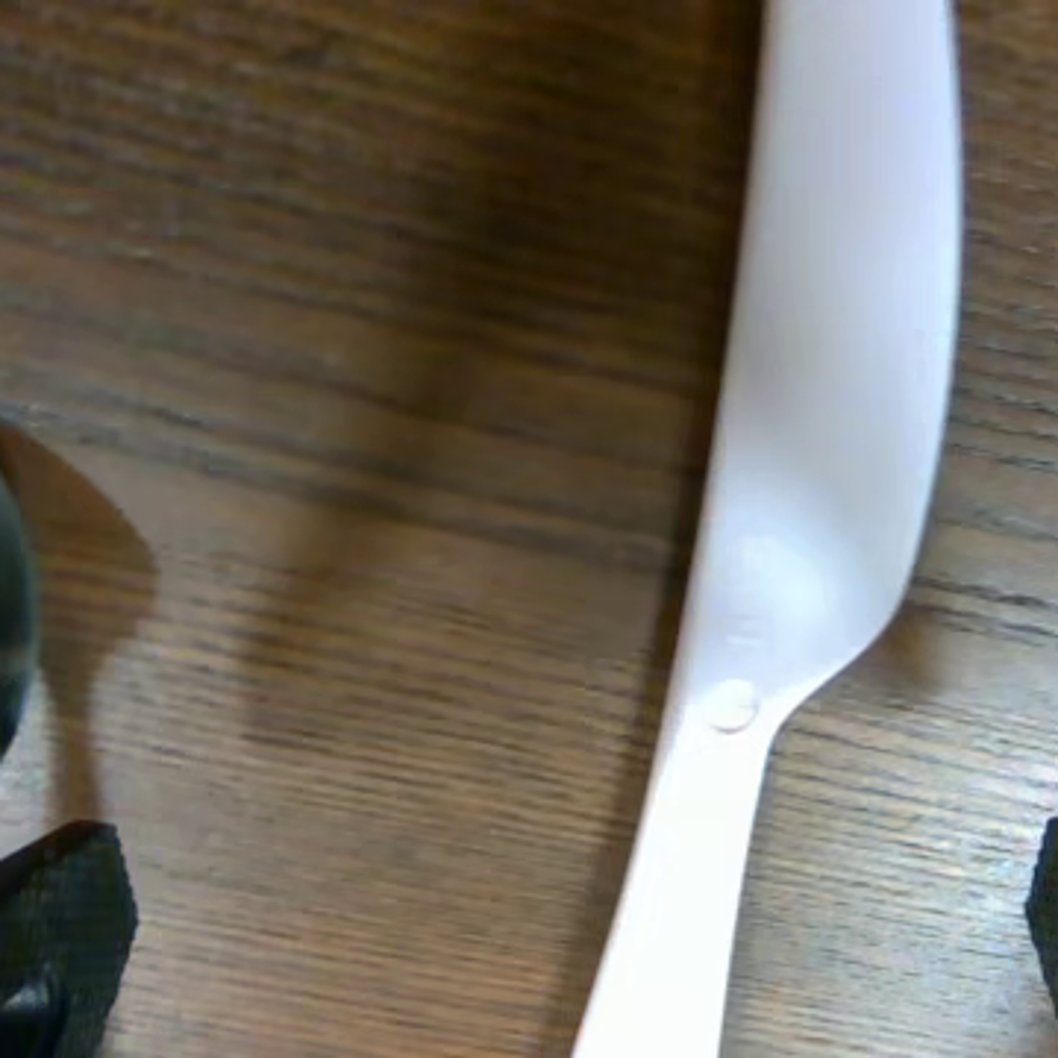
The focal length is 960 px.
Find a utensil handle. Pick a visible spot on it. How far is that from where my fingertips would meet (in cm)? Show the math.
Where the fingertips would meet: at (579, 869), depth ≈ 9.5 cm
Utensil handle: at (659, 994), depth ≈ 12.2 cm
Forward = object depth - fingertip depth = 12.2 - 9.5 = 2.7 cm
Right of the fingertips ≈ 1.0 cm
Down from the fingertips ≈ 2.6 cm
Total distance = √(forward² + right² + down²) = √(2.7² + 1.0² + 2.6²) = 3.9 cm
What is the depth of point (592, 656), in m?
0.106
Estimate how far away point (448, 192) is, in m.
0.088
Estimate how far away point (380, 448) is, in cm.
9.7
